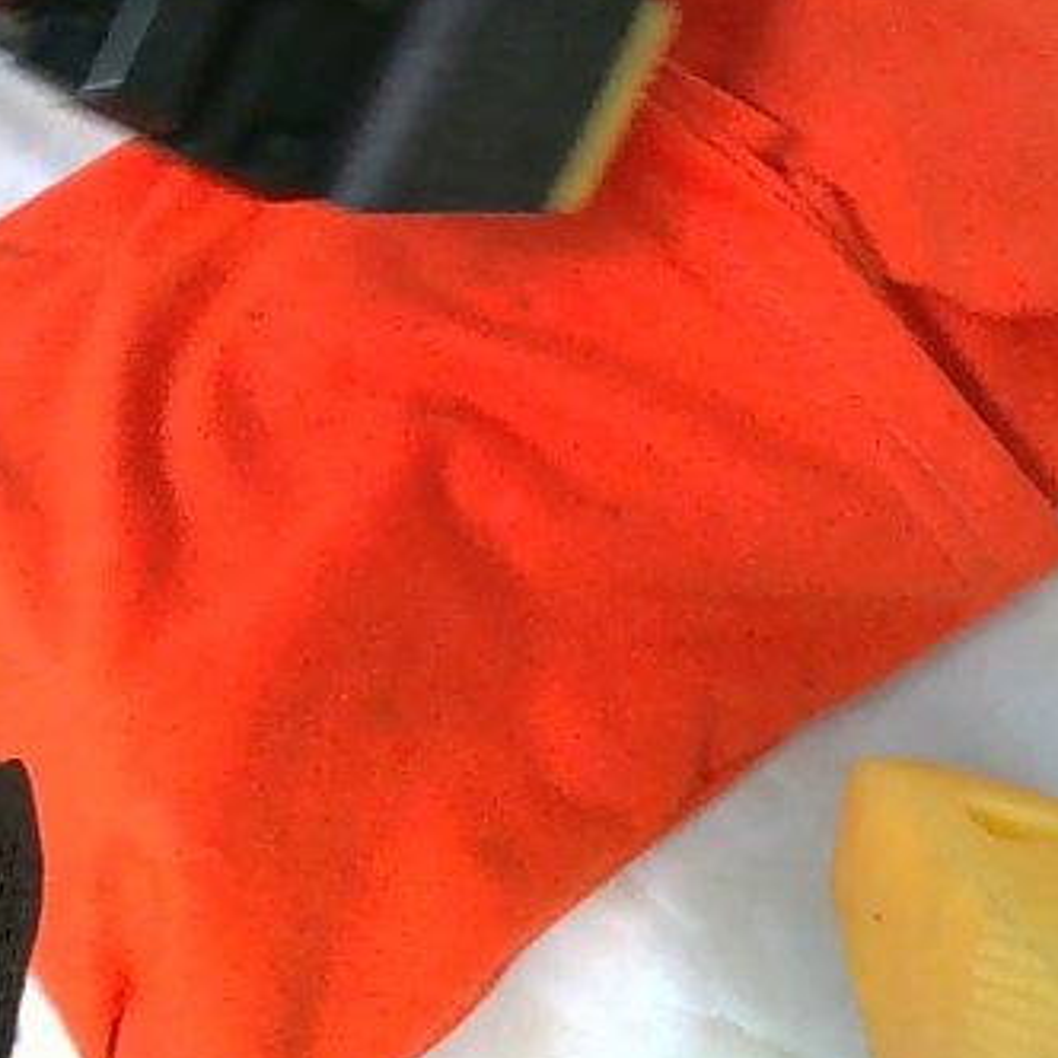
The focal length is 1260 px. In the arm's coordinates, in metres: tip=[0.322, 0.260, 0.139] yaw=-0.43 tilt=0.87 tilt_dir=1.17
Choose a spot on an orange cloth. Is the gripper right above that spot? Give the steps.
Orange cloth: at (380, 562)
Going straight down, the gripper lands at: (452, 865)
Offset right in the picture ≈ -0.011 m
Offset up in the picture ≈ 0.045 m
Picture right, in the arm's axes = (cos(yaw), sin(yaw)) = (cos(-0.43), sin(-0.43)) = (0.909, -0.417)
Picture up, in the arm's axes = (-sin(yaw), cos(yaw)) = (0.417, 0.909)
Move = offset right · picture right + offset up · picture up = -0.011 · (0.909, -0.417) + 0.045 · (0.417, 0.909) = (0.009, 0.045) m
New position = tip + move = (0.322, 0.260) + (0.009, 0.045) = (0.331, 0.305) m
Length of the move = √(0.009² + 0.045²) = 0.046 m
Lined up (within 0.02 m)? 0.046 ≥ 0.02, so no
